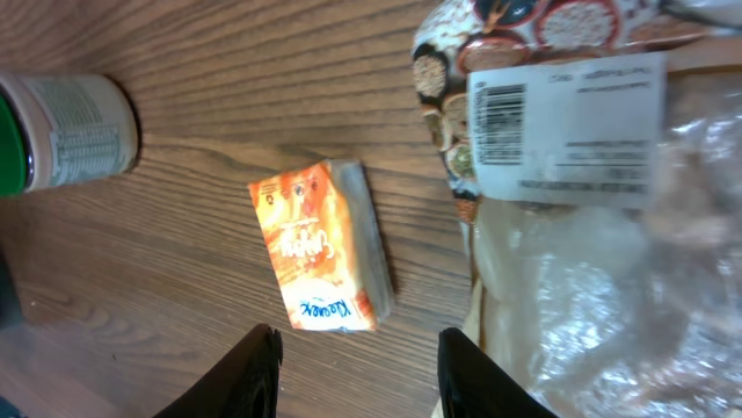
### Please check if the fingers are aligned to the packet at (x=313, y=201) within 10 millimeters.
No

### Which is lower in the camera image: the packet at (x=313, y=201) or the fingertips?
The fingertips

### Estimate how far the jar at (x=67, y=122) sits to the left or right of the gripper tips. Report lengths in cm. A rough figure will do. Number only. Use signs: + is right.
-17

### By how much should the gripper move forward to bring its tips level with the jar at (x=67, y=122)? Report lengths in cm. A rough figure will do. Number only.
13

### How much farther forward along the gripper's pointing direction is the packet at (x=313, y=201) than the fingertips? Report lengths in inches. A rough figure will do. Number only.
3

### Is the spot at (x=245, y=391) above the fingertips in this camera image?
No

